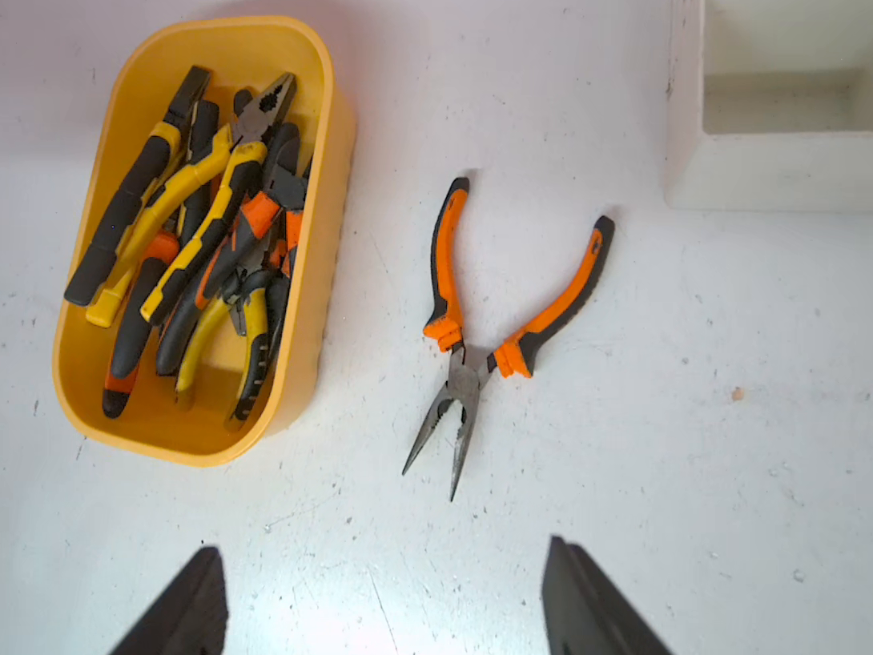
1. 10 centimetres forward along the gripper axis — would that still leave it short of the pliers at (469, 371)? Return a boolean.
True
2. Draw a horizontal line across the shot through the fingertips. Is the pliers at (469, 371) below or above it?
Above
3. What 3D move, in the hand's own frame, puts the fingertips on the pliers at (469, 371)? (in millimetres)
37 to the right, then 94 down, then 183 forward
